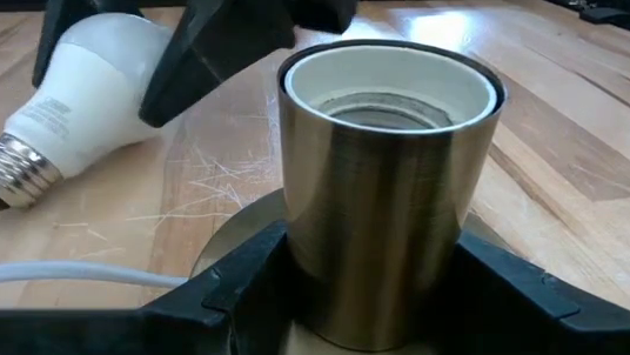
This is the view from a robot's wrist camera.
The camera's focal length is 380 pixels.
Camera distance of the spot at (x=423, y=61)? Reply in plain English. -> Its depth is about 3.3 in.
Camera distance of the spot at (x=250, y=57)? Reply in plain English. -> Its depth is about 7.1 in.
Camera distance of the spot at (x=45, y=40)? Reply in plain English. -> Its depth is about 7.0 in.
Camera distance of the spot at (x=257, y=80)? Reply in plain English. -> Its depth is about 10.3 in.
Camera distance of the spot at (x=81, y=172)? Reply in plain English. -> Its depth is about 6.6 in.
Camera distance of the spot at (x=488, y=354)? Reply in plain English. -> Its depth is about 2.9 in.
